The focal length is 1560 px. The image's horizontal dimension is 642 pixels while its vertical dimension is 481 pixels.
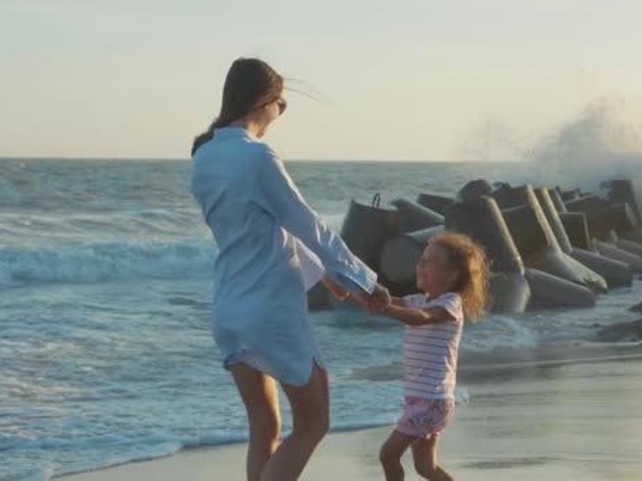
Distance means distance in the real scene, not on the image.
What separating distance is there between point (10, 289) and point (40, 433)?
12.6 meters

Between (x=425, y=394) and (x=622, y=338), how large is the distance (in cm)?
818

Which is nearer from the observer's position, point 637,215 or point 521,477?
point 521,477

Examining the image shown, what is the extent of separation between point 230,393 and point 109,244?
16296 mm

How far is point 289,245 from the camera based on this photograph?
14.4ft

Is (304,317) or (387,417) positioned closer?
(304,317)

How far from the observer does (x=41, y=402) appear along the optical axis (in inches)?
364

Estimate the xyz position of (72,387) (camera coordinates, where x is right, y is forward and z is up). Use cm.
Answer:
(-159, 1000, -94)

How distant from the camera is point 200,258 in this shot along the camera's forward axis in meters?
25.1

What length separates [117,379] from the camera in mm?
10389

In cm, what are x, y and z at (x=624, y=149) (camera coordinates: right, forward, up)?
(660, 3405, 198)

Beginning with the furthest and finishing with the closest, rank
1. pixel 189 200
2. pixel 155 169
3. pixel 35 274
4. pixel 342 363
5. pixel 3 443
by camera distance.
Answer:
pixel 155 169
pixel 189 200
pixel 35 274
pixel 342 363
pixel 3 443

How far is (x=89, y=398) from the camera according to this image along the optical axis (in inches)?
372

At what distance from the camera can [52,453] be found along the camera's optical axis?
743 cm

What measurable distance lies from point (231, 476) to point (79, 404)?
2799 millimetres

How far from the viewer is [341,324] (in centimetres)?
1474

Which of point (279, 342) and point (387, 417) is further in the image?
point (387, 417)

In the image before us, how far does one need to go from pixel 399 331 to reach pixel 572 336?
154 centimetres

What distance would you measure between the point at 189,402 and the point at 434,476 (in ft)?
13.4

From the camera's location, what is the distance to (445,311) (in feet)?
16.2

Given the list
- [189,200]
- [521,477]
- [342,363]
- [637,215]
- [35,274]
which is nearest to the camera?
[521,477]

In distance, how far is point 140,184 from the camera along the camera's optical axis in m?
56.0

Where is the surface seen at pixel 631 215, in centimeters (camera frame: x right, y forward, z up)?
(542, 2731, 43)
